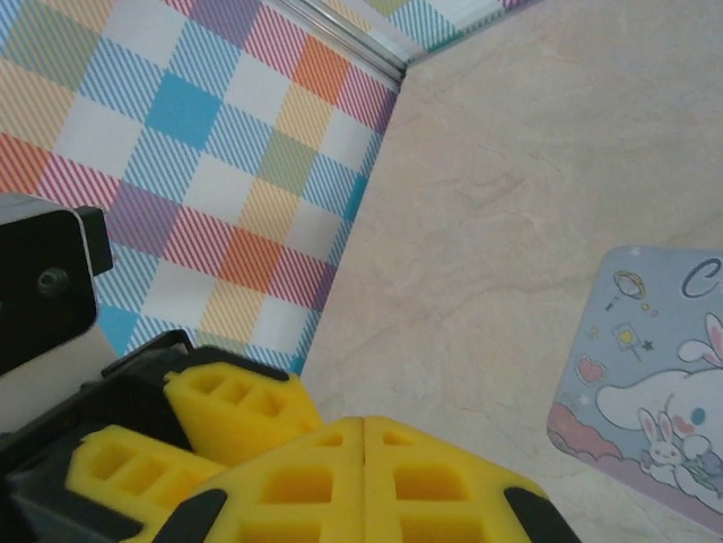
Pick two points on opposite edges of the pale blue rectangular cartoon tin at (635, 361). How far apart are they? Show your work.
Actual size: about 13.1 cm
Edge pixels: (635, 247), (635, 488)
Size in the image = 488 - 247 = 241 px
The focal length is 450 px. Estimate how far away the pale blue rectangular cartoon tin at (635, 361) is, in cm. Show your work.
Depth = focal length * actual size / size in the image = 450 * 13.1 / 241 = 24.5 cm
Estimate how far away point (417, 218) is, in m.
0.587
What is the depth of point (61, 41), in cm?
58.1
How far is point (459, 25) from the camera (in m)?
0.664
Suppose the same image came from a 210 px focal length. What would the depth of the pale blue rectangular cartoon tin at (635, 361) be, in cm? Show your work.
Depth = focal length * actual size / size in the image = 210 * 13.1 / 241 = 11.4 cm
